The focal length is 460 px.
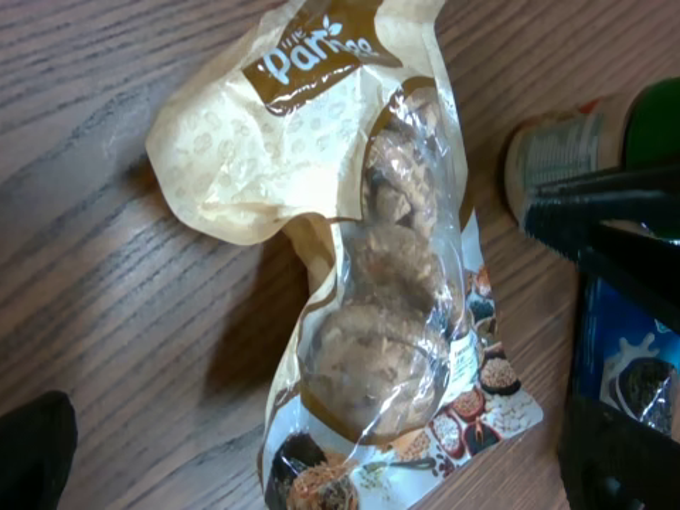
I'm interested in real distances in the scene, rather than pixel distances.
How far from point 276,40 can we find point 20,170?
0.09 metres

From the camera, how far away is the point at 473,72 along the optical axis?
230 millimetres

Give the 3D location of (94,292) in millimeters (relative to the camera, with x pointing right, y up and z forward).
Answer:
(-83, -13, 149)

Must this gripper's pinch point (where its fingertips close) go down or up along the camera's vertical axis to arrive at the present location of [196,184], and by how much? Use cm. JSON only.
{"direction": "up", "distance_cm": 5.5}

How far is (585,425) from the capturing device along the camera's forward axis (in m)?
0.09

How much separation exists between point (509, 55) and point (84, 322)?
23.3 cm

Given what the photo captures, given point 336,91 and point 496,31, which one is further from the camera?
point 496,31

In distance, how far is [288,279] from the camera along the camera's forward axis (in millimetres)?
184

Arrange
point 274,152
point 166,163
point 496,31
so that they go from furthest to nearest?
point 496,31 > point 274,152 > point 166,163

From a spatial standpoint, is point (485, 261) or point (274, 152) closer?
point (274, 152)

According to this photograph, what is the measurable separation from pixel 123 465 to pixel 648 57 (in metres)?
0.37

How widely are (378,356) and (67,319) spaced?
104 mm

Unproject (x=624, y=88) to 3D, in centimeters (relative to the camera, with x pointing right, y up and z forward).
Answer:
(17.4, 10.2, 29.3)

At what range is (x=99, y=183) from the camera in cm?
14.9

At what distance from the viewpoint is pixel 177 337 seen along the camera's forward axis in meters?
0.16

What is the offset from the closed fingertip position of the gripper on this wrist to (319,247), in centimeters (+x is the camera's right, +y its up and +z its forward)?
(0.0, 3.7, 6.2)

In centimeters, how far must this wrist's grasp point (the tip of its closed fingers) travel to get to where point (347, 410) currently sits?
5.6

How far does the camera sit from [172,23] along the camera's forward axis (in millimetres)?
159

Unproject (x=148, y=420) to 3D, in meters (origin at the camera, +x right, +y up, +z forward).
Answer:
(-0.068, -0.059, 0.159)

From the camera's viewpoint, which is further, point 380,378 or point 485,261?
point 485,261

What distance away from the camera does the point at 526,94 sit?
0.25m

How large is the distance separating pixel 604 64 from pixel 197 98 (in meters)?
0.26

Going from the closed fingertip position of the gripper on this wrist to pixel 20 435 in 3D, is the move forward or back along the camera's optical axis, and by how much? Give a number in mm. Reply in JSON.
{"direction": "back", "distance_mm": 20}

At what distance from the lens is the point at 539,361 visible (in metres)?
0.26

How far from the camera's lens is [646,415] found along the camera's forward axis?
24.6 cm

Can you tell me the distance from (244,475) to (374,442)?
0.06m

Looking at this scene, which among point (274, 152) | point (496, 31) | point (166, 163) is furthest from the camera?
point (496, 31)
